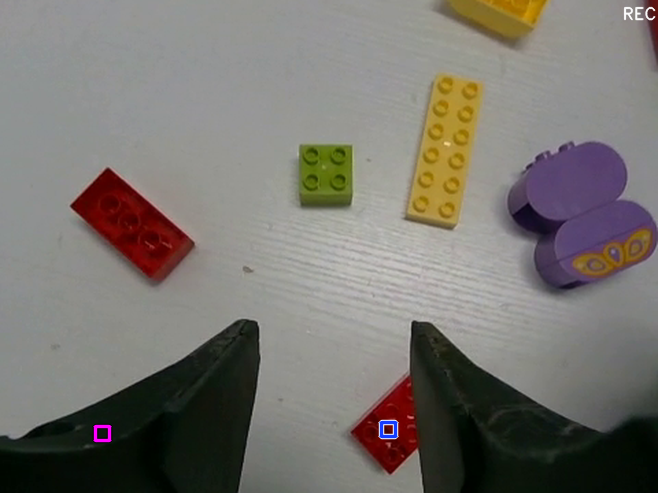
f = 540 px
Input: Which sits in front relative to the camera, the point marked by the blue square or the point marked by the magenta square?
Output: The point marked by the magenta square.
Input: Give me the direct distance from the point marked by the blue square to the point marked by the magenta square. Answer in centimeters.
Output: 24 cm.
